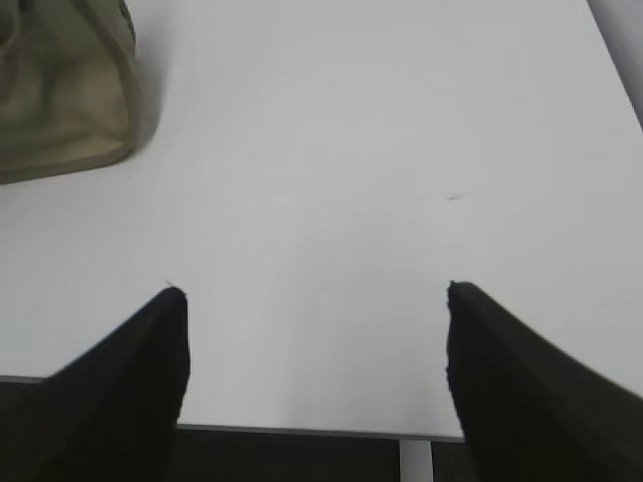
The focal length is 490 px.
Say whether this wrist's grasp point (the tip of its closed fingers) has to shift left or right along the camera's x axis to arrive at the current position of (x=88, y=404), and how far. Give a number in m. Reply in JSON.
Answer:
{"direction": "left", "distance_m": 0.033}

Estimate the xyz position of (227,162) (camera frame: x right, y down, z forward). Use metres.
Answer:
(-0.072, -0.046, 0.371)

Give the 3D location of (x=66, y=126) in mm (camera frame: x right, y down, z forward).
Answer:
(-182, -69, 353)

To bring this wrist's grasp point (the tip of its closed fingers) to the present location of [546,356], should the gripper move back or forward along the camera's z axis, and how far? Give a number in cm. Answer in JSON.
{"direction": "back", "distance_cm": 3.5}

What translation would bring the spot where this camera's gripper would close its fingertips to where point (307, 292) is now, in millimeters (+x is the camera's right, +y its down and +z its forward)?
(-9, 21, 208)

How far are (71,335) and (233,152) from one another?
167 mm

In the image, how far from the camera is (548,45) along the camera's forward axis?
16.24 inches

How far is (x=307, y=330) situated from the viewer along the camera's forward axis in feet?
1.043

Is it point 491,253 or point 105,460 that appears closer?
point 105,460

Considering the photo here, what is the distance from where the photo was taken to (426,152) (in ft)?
1.226

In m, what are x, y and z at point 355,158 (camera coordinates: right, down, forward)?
(0.024, -0.049, 0.372)

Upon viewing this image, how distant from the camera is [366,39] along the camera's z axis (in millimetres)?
417

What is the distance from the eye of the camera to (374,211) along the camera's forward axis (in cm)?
35.4

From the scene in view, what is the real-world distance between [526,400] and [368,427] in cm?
23.2

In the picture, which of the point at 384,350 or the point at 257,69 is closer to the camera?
the point at 384,350

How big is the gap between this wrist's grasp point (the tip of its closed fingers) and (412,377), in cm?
20.3

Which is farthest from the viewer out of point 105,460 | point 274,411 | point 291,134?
point 291,134

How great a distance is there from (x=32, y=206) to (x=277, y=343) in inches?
8.07

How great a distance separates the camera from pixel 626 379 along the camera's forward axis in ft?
0.991

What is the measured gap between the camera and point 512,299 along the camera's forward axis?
32.5 cm

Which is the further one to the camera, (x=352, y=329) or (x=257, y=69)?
(x=257, y=69)

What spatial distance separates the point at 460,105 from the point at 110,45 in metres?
0.259

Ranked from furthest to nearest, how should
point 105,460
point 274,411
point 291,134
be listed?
1. point 291,134
2. point 274,411
3. point 105,460

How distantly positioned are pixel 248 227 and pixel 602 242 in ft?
0.807

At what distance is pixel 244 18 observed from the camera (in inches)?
16.79

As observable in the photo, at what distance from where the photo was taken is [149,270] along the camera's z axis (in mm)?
337

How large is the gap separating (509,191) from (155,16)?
0.327m
